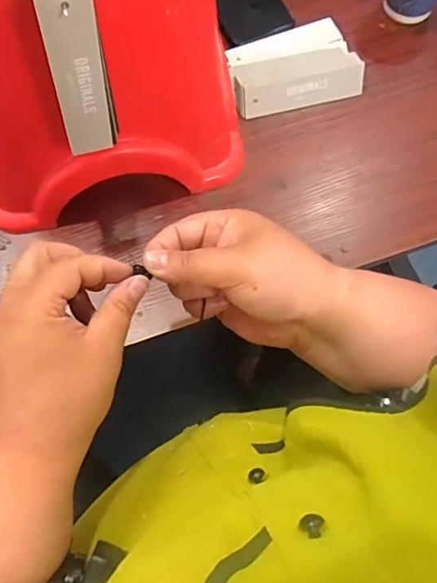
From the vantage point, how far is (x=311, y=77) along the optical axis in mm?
539

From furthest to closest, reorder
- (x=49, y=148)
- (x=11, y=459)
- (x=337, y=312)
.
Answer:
1. (x=49, y=148)
2. (x=337, y=312)
3. (x=11, y=459)

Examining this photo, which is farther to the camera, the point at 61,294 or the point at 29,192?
the point at 29,192

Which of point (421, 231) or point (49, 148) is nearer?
point (49, 148)

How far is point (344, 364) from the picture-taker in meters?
0.316

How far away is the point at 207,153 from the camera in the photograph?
0.481 meters

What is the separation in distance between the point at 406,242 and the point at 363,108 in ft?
0.511

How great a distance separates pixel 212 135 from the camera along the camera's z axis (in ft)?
1.536

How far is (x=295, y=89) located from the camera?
538 millimetres

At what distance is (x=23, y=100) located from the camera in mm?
374

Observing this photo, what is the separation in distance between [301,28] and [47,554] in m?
0.569

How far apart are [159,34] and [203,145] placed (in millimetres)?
124

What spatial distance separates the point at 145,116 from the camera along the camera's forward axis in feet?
1.352

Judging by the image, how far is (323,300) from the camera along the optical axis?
0.982ft

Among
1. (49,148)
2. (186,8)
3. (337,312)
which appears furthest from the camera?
(49,148)

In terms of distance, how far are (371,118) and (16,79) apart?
0.355m

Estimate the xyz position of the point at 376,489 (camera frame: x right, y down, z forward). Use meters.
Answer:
(0.066, 0.083, 0.211)

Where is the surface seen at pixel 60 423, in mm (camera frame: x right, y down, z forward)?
(-83, 70, 253)

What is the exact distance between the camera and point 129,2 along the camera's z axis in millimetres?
327

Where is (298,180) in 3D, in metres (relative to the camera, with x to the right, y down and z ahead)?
(0.078, -0.109, 0.513)

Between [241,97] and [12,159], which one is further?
[241,97]

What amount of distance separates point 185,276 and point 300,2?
0.456 metres
